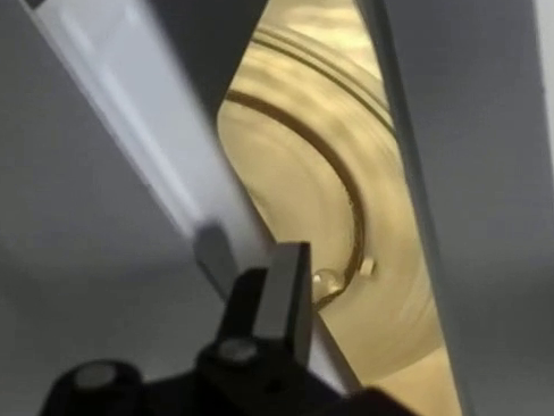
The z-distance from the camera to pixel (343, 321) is 0.463m.
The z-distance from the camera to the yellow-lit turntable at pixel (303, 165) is 0.403m.
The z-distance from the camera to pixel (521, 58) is 0.125m.
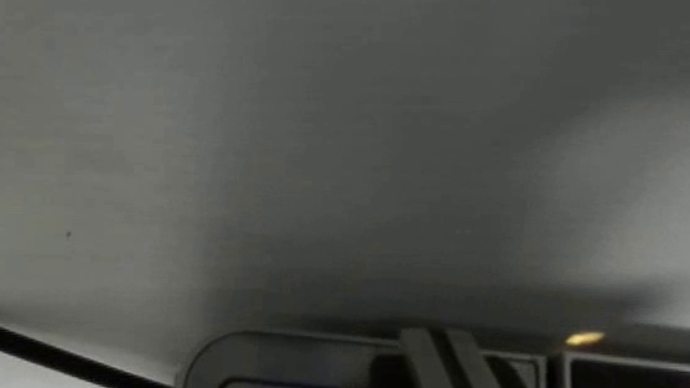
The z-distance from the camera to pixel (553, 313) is 0.200m.
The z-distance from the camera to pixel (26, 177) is 0.154m.
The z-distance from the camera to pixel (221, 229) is 0.170m.
